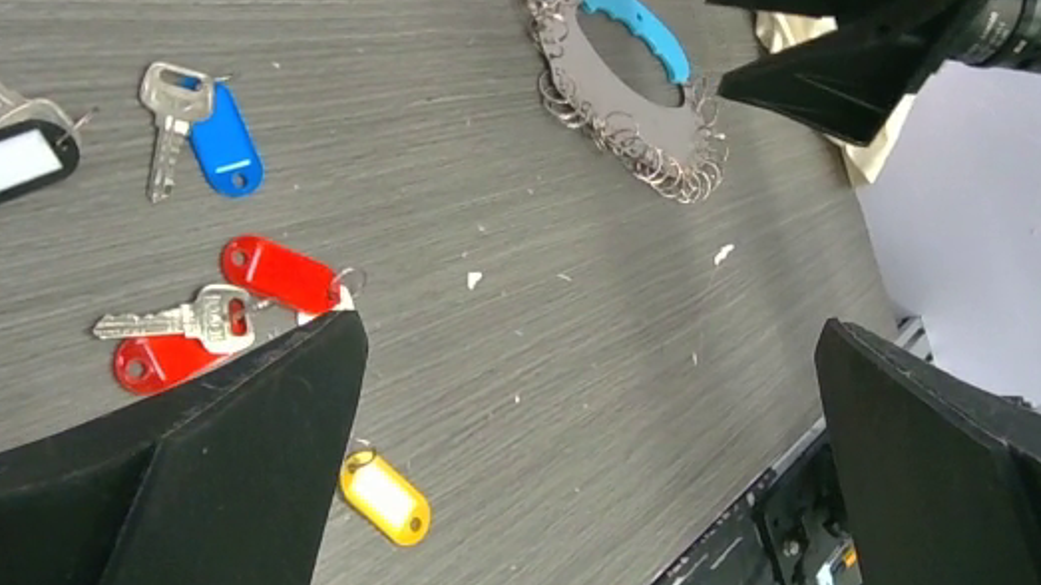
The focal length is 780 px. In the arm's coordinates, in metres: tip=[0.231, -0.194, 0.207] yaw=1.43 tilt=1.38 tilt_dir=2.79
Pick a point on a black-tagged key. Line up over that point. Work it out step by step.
Black-tagged key: at (12, 162)
Spot straight below the gripper: (183, 434)
Gap right in the picture ≈ -0.072 m
Gap up in the picture ≈ 0.075 m
Picture right, in the arm's axes = (cos(yaw), sin(yaw)) = (cos(1.43), sin(1.43)) = (0.140, 0.990)
Picture up, in the arm's axes = (-sin(yaw), cos(yaw)) = (-0.990, 0.140)
Move = gap right × picture right + gap up × picture up = -0.072 × (0.140, 0.990) + 0.075 × (-0.990, 0.140) = (-0.084, -0.061) m
New position = tip + move = (0.231, -0.194) + (-0.084, -0.061) = (0.147, -0.255) m
Length of the move = √((-0.084)² + (-0.061)²) = 0.104 m
Lined up before the move (within 0.02 m)? 0.104 ≥ 0.02, so no
